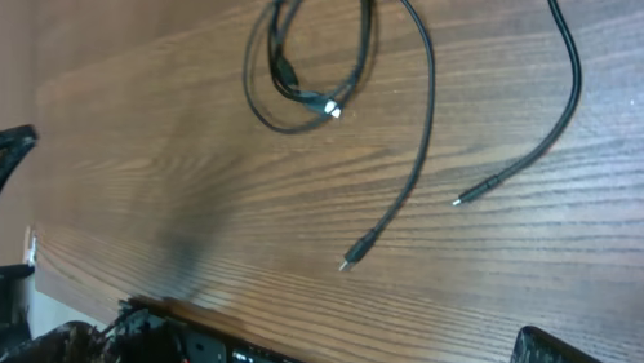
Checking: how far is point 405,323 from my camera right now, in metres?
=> In camera coordinates, point 405,323 has a depth of 0.338 m.
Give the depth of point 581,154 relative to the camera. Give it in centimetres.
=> Looking through the camera, point 581,154 is about 26.6 cm away.
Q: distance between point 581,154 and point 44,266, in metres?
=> Taking depth into account, point 581,154 and point 44,266 are 0.941 m apart.
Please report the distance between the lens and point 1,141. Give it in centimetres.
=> Point 1,141 is at a depth of 29.8 cm.
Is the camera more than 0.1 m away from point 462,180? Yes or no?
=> Yes
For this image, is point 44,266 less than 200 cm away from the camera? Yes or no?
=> Yes
